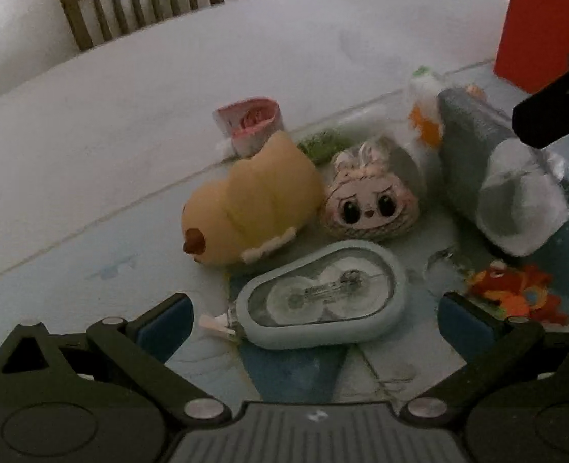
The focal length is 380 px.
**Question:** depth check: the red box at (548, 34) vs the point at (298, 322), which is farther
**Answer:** the red box at (548, 34)

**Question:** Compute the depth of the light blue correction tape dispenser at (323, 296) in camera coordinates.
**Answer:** 17.1cm

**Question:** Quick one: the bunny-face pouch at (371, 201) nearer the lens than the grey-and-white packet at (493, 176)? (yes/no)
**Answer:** no

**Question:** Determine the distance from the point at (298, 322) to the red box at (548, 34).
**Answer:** 29.9cm

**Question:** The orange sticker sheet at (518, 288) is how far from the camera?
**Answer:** 16.2cm

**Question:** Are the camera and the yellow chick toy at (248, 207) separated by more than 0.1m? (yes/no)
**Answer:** yes

